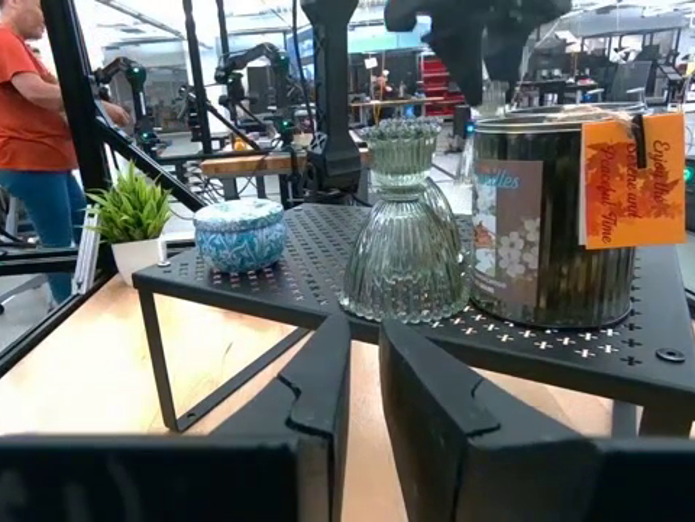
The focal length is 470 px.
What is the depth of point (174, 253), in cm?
70.1
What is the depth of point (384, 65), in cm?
336.9
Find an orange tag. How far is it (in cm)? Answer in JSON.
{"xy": [633, 202], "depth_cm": 18.2}
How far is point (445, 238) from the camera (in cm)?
24.2
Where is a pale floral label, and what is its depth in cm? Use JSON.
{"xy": [507, 180], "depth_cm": 20.2}
